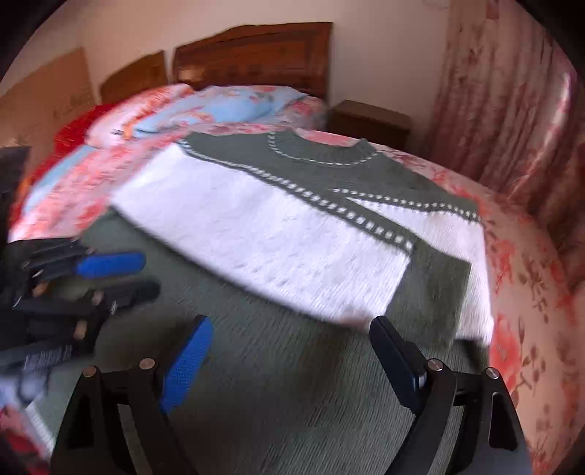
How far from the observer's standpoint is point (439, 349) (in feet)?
0.382

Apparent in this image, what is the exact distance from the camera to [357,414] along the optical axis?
99mm

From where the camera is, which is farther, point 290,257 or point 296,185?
point 296,185

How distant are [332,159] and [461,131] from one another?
784 millimetres

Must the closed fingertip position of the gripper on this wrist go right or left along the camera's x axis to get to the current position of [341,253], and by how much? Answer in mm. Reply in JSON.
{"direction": "right", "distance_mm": 34}

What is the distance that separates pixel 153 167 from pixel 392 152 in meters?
0.348

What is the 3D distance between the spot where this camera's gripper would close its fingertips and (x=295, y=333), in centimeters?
1.3

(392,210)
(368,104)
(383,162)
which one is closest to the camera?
(392,210)

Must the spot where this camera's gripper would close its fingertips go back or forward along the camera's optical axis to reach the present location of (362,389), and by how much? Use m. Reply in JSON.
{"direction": "back", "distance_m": 0.021}

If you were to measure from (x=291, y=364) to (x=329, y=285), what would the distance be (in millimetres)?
55

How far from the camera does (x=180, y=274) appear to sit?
163 mm

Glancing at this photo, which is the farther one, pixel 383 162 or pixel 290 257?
pixel 383 162

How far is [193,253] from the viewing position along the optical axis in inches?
6.20

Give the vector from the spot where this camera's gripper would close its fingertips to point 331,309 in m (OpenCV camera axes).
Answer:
(0.024, -0.003, 0.006)

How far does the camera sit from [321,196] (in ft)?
0.629

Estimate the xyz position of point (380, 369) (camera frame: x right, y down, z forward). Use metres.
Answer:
(0.054, 0.068, 0.114)

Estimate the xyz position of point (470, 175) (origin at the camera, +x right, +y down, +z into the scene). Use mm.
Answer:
(551, -245, 495)

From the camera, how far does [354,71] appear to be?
3.616 ft

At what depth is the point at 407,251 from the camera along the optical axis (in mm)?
151

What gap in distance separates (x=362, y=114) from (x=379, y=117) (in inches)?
4.15

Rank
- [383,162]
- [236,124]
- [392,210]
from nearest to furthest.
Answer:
[392,210], [383,162], [236,124]

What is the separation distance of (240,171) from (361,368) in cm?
20.9

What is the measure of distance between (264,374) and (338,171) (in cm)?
21.4

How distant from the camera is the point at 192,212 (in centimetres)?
18.5

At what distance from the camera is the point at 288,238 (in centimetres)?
16.4

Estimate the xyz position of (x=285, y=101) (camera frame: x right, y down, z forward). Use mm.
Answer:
(-31, -878, 1069)

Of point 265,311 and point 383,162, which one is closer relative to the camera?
point 265,311
